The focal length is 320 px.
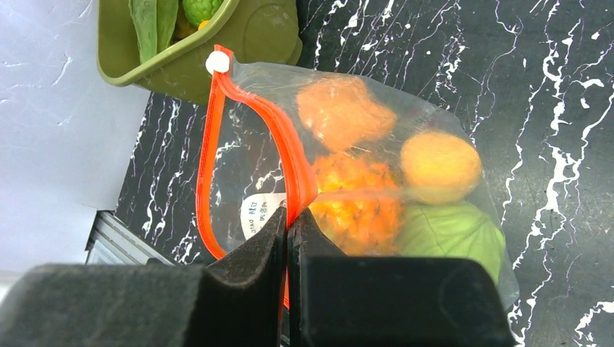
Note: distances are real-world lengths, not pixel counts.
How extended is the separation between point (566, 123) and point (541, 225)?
4.13 inches

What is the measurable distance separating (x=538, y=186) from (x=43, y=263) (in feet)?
2.792

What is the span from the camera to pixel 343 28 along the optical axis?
1.467ft

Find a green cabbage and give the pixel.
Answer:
(452, 231)

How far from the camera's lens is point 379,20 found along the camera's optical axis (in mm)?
421

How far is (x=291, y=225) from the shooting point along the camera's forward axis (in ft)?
0.416

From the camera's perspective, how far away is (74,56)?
0.562 m

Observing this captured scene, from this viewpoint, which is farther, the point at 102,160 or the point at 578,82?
the point at 102,160

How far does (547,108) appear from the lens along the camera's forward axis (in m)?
0.317

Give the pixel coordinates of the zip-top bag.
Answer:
(405, 108)

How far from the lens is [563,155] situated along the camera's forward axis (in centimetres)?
30.5

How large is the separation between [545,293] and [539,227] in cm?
6.3

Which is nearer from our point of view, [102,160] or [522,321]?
[522,321]

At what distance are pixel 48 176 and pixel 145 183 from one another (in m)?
0.172

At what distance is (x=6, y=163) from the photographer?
53.3 cm

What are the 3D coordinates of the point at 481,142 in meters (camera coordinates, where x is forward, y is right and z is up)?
(0.343, 0.191, 0.037)

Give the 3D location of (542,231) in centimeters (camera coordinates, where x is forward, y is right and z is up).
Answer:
(30.6, 23.2, -5.4)

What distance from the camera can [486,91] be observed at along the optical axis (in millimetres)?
346

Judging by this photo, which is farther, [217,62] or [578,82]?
[578,82]
